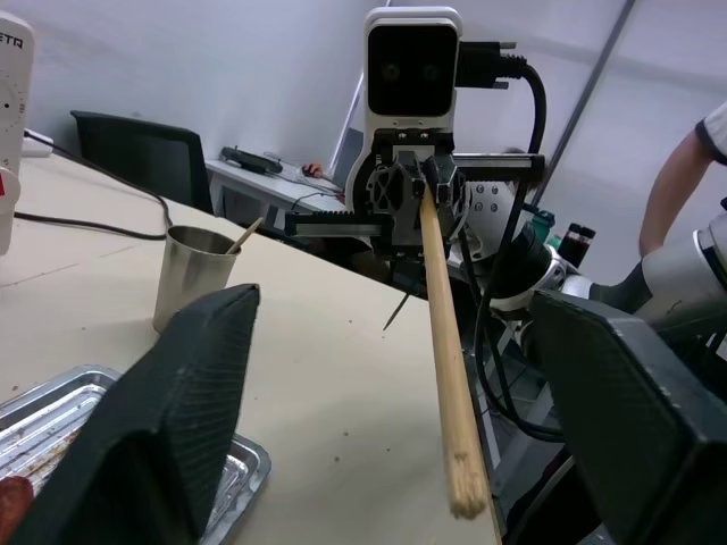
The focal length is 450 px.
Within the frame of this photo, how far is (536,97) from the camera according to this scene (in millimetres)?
224

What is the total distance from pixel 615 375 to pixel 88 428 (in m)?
0.078

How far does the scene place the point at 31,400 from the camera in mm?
247

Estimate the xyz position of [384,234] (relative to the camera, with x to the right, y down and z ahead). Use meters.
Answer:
(0.013, -0.019, 0.204)

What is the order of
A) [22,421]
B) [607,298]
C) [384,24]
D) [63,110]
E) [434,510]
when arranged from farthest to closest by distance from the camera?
[63,110] → [607,298] → [434,510] → [22,421] → [384,24]

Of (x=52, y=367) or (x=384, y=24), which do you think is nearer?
(x=384, y=24)

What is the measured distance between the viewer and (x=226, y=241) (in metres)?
0.398

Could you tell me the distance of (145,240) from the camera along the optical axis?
0.549 meters

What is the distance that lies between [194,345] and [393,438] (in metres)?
0.306

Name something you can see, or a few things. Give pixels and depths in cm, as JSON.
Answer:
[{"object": "wooden skewer", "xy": [445, 376], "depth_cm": 8.4}]

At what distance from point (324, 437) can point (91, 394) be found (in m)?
0.153

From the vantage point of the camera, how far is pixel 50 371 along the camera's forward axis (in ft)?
0.930

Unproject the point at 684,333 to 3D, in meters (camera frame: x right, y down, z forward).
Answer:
(0.239, 0.041, 0.319)

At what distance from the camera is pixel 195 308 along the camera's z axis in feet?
0.272

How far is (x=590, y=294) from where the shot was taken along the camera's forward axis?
33.7 centimetres

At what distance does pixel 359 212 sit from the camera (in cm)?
21.4

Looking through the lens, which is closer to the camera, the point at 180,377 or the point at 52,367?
the point at 180,377

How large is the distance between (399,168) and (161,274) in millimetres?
257
